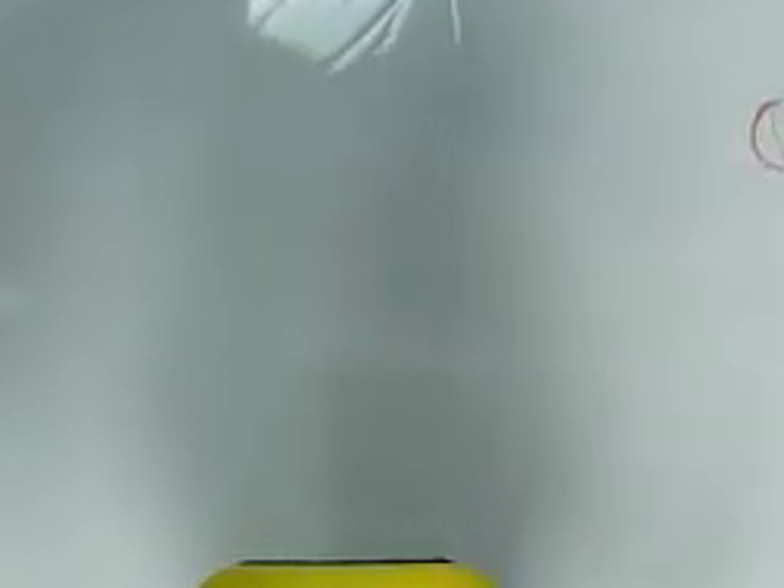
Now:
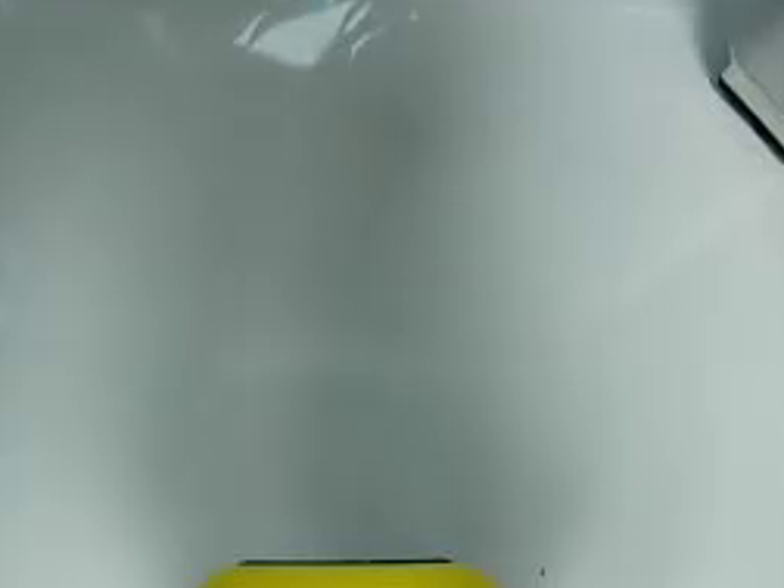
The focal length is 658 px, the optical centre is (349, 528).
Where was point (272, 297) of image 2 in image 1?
[291, 293]
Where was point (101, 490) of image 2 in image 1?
[115, 482]
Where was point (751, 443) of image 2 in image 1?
[771, 453]
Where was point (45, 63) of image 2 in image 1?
[68, 55]
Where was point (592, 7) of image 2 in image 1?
[619, 9]
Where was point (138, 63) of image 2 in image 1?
[162, 57]
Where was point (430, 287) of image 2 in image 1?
[451, 287]
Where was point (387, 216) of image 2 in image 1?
[409, 214]
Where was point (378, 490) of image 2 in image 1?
[393, 489]
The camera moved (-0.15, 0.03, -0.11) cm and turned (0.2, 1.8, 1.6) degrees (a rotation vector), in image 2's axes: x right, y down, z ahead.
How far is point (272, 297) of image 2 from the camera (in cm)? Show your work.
Same point in image 1: (291, 293)
Lens distortion: too large to triangulate
Depth by eye ≈ 15.8 cm
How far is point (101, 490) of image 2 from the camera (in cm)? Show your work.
Same point in image 1: (115, 482)
Lens distortion: too large to triangulate
Depth by eye ≈ 16.1 cm
